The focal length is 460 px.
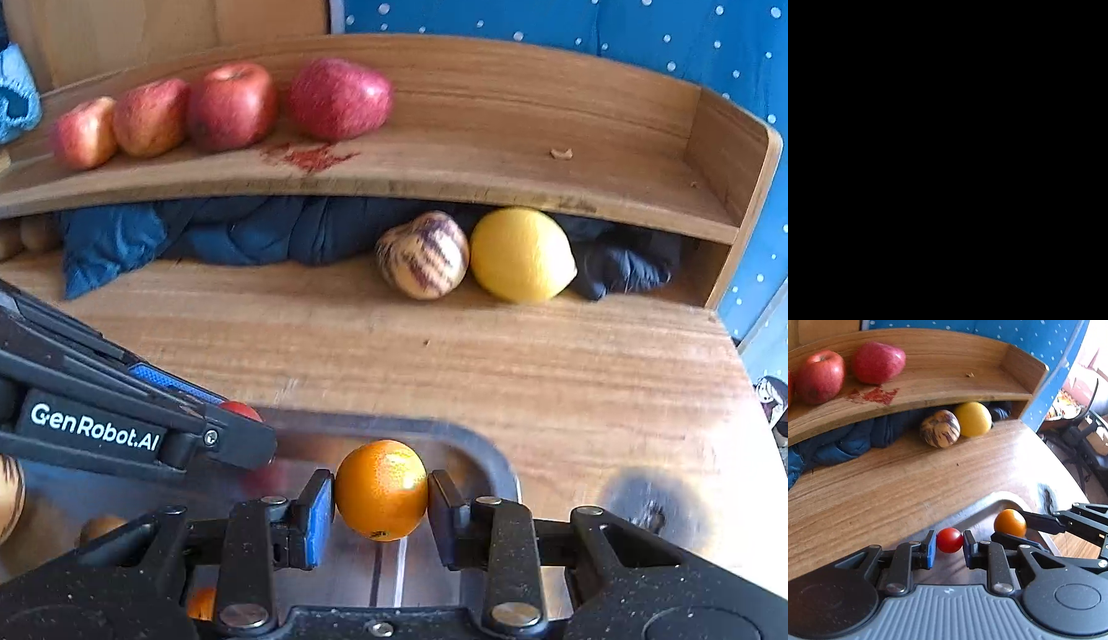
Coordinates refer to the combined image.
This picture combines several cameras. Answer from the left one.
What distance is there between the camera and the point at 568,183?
9.93 inches

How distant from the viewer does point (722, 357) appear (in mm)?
239

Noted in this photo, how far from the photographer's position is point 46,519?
6.27 inches

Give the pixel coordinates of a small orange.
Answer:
(382, 488)

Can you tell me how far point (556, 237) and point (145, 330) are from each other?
0.249 meters

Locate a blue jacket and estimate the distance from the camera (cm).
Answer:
[227, 230], 29.6 cm

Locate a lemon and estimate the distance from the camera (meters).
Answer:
[521, 255], 0.243 meters

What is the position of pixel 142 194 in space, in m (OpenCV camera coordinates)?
(-0.168, -0.089, 0.273)

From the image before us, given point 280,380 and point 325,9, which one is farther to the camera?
point 325,9

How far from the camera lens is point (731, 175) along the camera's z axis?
235 millimetres

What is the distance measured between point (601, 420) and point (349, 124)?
0.736ft

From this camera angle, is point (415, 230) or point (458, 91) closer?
point (415, 230)

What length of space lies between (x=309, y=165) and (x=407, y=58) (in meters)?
0.115

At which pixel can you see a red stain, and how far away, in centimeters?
[308, 156], 27.8 centimeters

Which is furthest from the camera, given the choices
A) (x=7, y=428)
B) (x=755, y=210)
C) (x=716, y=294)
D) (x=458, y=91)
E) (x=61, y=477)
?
(x=458, y=91)

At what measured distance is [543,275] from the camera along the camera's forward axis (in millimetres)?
242

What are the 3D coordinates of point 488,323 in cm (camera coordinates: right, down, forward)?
(5.3, 0.2, 25.9)

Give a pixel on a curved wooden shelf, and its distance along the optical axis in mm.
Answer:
(500,171), 260 mm

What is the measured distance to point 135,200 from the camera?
11.07 inches

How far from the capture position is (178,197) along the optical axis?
0.898 ft

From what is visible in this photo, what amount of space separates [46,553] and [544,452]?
0.237 m

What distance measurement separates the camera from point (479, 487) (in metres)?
0.172
